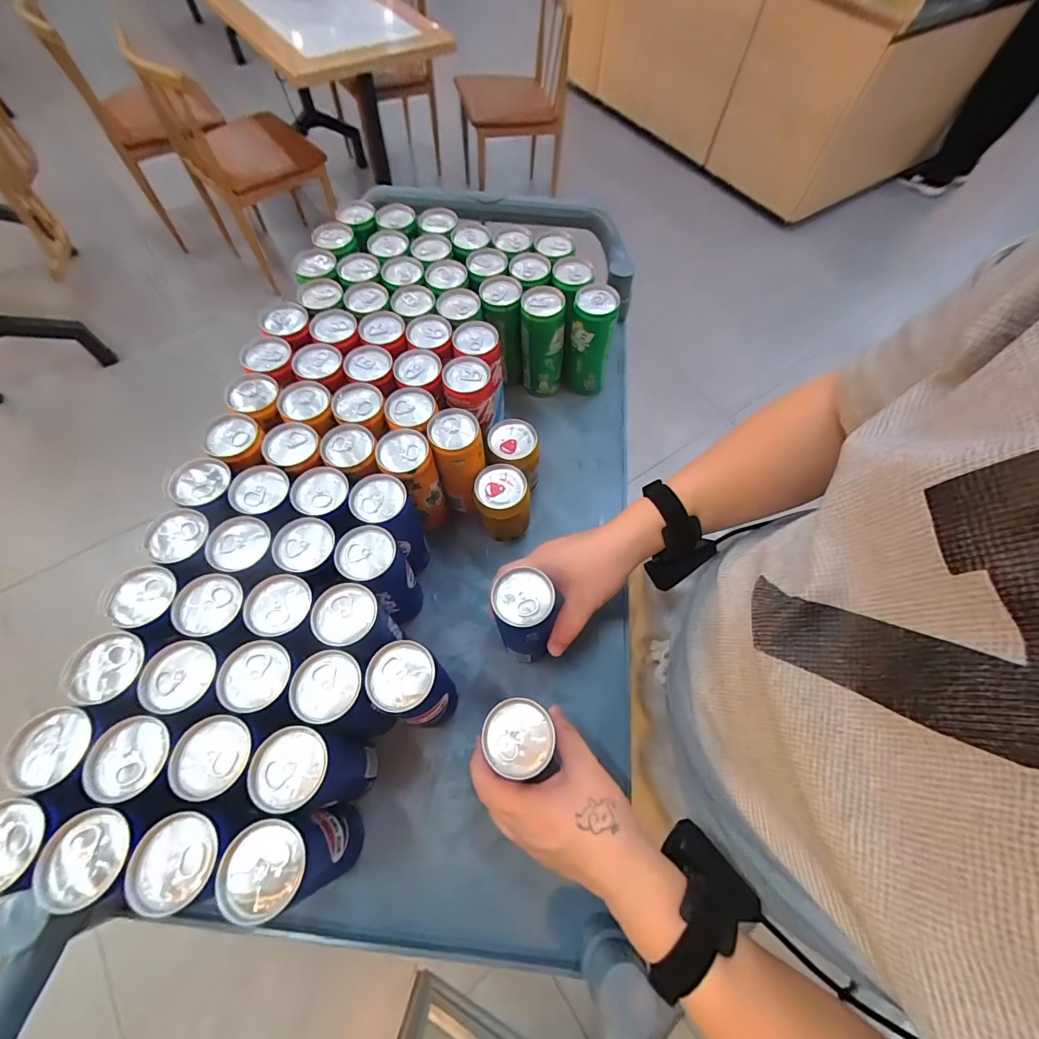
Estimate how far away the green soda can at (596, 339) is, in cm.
59.6
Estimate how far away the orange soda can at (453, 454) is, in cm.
51.0
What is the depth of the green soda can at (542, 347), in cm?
60.1
